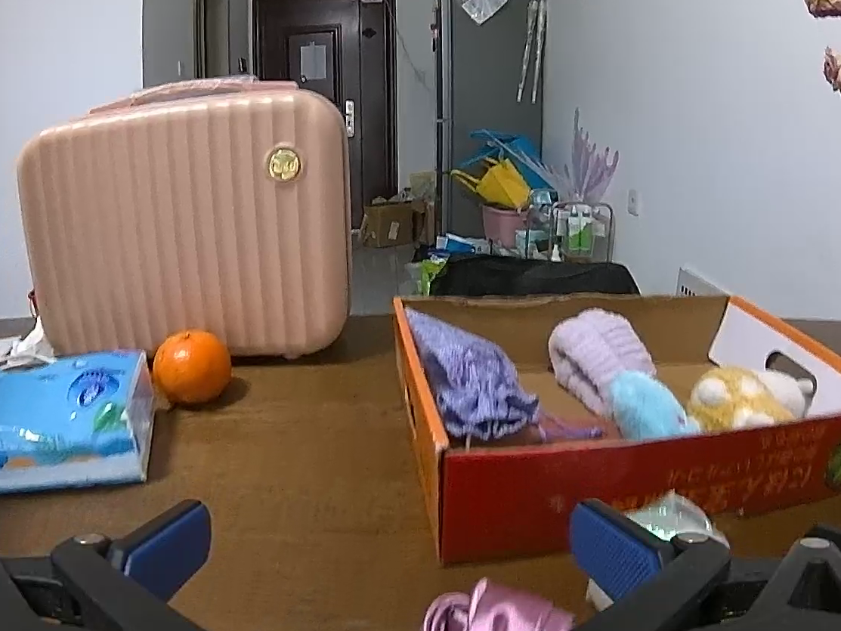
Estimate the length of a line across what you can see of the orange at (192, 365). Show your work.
True size: about 5.8 cm
Endpoints: (192, 330), (192, 404)
Size in the image = 404 - 330 = 74 px
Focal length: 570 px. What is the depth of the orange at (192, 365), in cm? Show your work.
Depth = focal length * true size / size in the image = 570 * 5.8 / 74 = 44.7 cm
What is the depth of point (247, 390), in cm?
45.7
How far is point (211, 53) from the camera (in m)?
3.388
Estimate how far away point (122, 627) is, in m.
0.065
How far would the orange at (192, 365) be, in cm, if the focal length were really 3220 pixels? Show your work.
Depth = focal length * true size / size in the image = 3220 * 5.8 / 74 = 252.4 cm
